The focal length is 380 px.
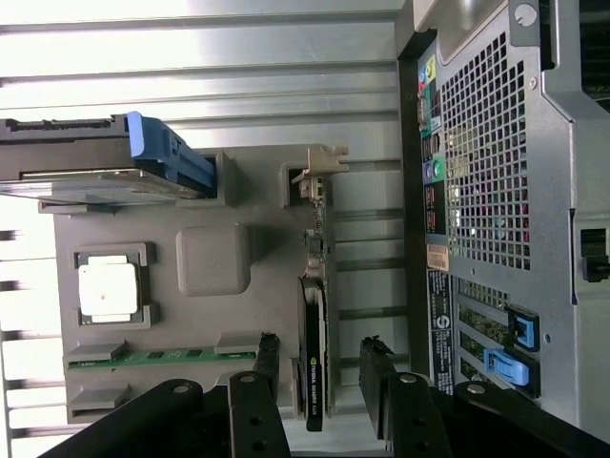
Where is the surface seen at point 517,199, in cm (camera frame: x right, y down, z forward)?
(9.7, -1.5, 17.0)

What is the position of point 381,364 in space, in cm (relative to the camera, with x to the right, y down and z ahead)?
(2.5, 4.3, 12.3)

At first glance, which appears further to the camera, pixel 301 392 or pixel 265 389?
pixel 301 392

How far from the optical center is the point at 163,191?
0.668 ft

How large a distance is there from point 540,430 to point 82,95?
349 mm

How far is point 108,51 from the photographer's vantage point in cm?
29.5

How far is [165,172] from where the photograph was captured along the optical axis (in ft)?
0.54

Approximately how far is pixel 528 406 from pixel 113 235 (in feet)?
0.94

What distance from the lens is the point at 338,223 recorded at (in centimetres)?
30.4

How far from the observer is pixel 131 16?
0.29 meters

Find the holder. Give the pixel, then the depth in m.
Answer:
[213,257], 0.155 m

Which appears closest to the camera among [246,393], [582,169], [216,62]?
[246,393]

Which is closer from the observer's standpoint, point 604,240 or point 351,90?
point 604,240

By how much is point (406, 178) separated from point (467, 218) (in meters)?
0.07

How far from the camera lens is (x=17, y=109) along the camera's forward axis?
0.971 ft

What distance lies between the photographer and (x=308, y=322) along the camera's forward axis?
222mm

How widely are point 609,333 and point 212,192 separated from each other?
220mm

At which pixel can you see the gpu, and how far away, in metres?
(313, 358), 0.223 metres

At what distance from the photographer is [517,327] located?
0.567 ft
